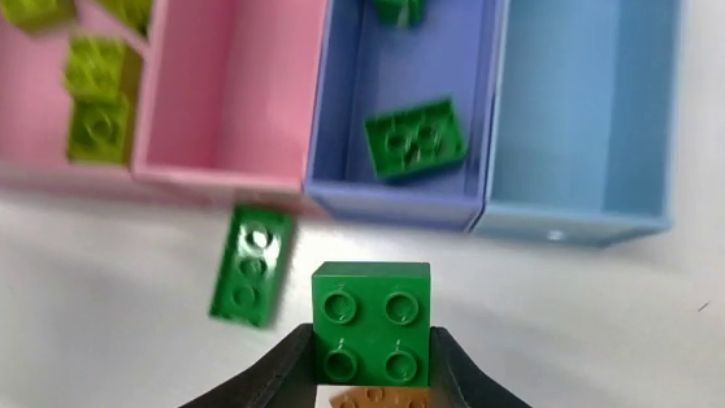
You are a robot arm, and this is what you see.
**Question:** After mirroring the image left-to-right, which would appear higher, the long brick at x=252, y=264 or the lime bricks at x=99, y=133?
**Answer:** the lime bricks

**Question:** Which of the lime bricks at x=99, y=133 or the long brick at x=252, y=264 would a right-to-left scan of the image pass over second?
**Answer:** the lime bricks

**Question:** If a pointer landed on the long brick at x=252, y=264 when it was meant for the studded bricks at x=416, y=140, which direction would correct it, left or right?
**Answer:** right

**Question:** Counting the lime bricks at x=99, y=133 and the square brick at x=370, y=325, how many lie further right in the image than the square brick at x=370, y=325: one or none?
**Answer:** none

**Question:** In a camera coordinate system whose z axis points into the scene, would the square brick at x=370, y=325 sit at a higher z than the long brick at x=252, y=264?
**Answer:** no

